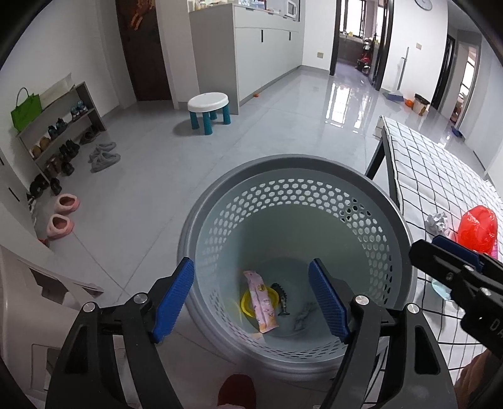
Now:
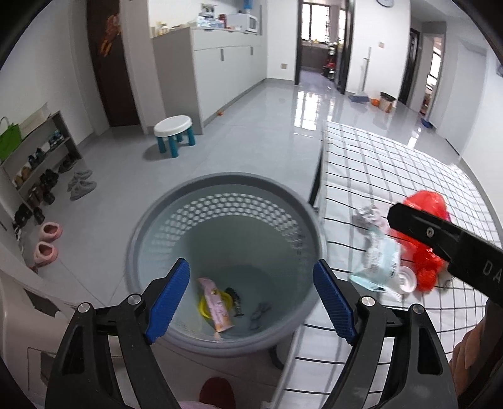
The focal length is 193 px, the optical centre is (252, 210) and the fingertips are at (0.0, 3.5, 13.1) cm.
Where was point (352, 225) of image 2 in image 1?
[426, 231]
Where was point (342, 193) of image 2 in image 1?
[414, 196]
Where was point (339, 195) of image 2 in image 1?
[411, 197]
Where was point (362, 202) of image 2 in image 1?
[429, 207]
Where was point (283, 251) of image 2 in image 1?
[347, 248]
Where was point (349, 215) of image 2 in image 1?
[423, 220]
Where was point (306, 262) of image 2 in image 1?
[383, 265]
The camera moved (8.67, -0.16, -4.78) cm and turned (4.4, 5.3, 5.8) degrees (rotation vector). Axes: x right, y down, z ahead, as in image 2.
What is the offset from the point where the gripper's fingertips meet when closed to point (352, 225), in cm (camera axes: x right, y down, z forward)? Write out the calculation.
Match in image 1: (426, 231)
Lens distortion: too large to triangulate
Estimated depth: about 26.7 cm
Right of the camera: about 15.5 cm
Down from the camera: about 2.2 cm
Offset = (right, down, depth) - fingertips = (15.5, 2.2, 26.7) - (0.0, 3.5, 13.1) = (15.5, -1.3, 13.6) cm
If I closed now, would that point be between the fingertips? no
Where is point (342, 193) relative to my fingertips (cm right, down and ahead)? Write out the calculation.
Match in image 1: (414, 196)
Lens distortion: too large to triangulate
Estimated depth: about 31.1 cm
Right of the camera: about 15.9 cm
Down from the camera: about -2.9 cm
Offset = (right, down, depth) - fingertips = (15.9, -2.9, 31.1) - (0.0, 3.5, 13.1) = (15.9, -6.4, 18.0) cm
If I closed now, would that point be between the fingertips? no
